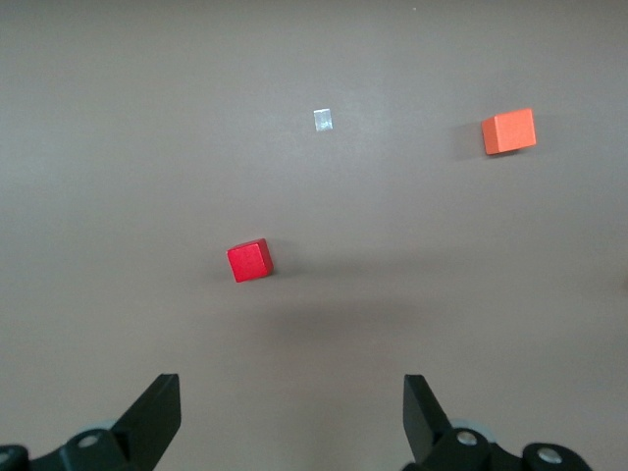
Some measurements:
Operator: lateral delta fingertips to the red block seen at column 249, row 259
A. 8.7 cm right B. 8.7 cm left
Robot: B
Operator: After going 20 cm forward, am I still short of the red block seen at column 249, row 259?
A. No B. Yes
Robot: B
